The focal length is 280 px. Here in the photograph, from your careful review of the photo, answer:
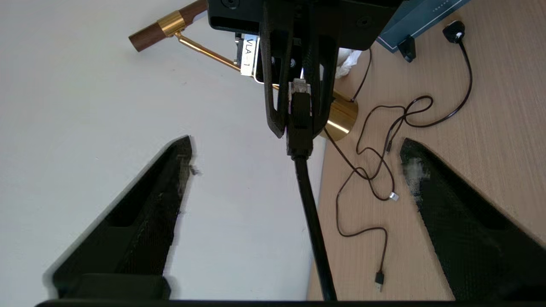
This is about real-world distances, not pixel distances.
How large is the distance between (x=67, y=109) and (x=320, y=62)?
1.654ft

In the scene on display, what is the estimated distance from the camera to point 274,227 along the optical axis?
0.61 metres

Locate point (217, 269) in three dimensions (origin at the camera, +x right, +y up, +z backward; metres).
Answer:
(-0.102, -0.213, -0.525)

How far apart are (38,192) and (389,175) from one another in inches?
23.53

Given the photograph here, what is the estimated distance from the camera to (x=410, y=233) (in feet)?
1.47

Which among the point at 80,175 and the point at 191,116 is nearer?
the point at 80,175

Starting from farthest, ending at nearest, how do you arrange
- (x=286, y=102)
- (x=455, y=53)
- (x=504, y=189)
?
1. (x=455, y=53)
2. (x=504, y=189)
3. (x=286, y=102)

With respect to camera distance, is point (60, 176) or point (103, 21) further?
point (103, 21)

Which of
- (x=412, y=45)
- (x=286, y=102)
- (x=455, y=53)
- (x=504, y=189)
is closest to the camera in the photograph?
(x=286, y=102)

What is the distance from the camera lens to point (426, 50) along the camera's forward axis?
0.57 meters

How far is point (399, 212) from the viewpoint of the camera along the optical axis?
48.1 cm

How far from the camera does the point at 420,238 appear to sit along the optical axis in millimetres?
430

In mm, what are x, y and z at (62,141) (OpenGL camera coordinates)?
(-352, 26, -470)

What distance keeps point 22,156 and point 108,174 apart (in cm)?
12.2

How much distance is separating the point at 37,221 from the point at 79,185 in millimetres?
73

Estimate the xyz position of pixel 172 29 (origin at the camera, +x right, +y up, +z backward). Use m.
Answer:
(-0.205, 0.264, -0.576)

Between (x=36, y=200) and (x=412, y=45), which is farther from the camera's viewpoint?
(x=412, y=45)

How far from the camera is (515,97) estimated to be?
38.8cm

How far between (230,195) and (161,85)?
0.27 metres

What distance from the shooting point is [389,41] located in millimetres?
630

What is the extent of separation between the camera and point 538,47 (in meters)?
0.39

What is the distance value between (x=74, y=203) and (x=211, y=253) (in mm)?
245

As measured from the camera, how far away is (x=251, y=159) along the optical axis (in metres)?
0.64
